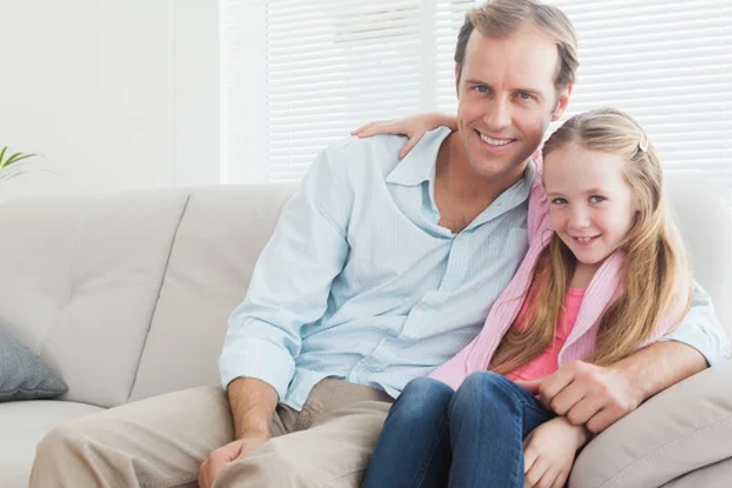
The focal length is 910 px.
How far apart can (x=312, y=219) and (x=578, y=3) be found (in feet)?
5.31

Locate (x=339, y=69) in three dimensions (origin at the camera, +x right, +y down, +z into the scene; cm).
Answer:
(-10, -64, 331)

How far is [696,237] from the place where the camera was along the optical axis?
1675 mm

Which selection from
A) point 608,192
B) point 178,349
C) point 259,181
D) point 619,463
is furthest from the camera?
point 259,181

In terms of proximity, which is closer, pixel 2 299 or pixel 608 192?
pixel 608 192

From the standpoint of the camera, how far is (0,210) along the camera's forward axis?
2.45 metres

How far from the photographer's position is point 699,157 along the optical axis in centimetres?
277

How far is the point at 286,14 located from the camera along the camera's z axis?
3.38m

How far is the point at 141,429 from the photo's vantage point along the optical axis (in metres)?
1.33

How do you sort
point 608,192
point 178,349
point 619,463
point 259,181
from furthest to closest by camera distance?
point 259,181 → point 178,349 → point 608,192 → point 619,463

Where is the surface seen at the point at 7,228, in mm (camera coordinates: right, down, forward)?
(-941, -42, 2376)

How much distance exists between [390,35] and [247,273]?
148 cm

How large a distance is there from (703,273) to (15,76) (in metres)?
2.76

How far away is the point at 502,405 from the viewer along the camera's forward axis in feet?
4.07

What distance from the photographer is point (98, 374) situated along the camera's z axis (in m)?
2.08

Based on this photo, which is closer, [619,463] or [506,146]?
[619,463]

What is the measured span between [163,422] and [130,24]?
7.86 ft

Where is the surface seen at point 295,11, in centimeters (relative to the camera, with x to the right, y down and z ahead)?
(-26, -86, 336)

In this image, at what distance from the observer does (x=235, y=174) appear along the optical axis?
342 cm

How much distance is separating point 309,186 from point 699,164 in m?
1.53

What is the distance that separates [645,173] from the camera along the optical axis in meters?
1.56

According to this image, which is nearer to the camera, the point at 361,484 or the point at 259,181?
the point at 361,484

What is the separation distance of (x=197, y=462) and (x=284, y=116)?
2175 millimetres
